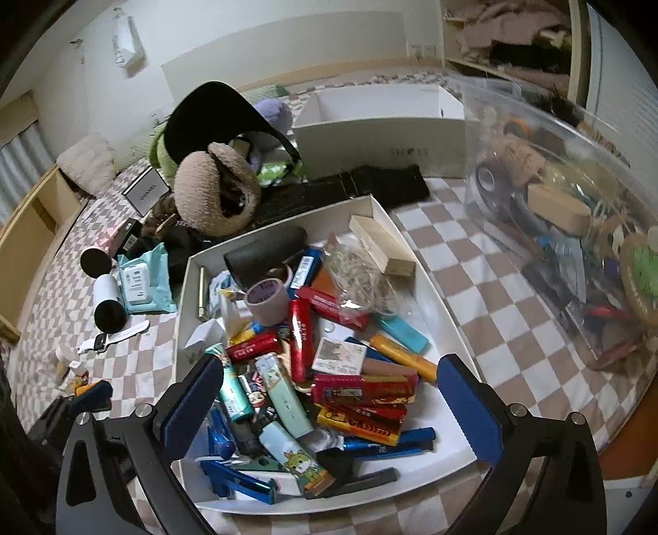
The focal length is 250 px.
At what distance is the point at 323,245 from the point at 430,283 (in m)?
0.160

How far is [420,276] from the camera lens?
24.3 centimetres

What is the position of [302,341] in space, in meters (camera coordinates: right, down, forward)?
(-0.026, 0.052, 0.223)

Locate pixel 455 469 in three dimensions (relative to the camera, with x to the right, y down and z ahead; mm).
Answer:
(88, 132, 128)

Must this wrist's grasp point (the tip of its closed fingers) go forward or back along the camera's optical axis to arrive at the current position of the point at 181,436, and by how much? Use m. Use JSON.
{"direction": "back", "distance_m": 0.065}

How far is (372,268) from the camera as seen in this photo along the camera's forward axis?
9.80 inches

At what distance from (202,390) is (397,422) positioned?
15.2cm

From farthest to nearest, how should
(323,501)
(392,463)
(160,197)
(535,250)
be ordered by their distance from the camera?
(160,197), (535,250), (392,463), (323,501)

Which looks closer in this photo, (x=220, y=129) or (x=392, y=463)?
(x=392, y=463)

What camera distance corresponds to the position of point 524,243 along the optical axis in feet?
0.802

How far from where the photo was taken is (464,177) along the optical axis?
384 millimetres

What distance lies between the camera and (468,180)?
308 mm

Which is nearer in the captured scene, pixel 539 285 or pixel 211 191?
pixel 539 285

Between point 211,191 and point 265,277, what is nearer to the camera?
point 265,277

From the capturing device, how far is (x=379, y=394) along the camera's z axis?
17.6cm

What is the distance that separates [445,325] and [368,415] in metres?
0.103

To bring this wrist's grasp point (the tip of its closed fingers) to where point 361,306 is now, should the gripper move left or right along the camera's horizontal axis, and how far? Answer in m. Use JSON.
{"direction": "right", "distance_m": 0.026}

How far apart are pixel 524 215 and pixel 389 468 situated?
11.79 inches

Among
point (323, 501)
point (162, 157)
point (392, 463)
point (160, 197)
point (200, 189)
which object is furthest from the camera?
point (160, 197)

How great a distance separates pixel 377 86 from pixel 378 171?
0.295 metres

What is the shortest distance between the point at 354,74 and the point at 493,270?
116.1 centimetres

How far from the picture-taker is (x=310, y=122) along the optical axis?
43.7 centimetres

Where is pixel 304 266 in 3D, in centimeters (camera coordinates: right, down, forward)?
(-3.1, -2.0, 29.7)

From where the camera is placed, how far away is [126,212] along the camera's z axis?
595mm

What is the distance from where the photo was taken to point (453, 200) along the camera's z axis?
357mm

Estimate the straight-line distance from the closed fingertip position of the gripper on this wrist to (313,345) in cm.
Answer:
9.9

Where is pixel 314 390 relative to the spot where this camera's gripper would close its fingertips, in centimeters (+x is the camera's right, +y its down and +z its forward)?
(-1.4, 4.5, 5.2)
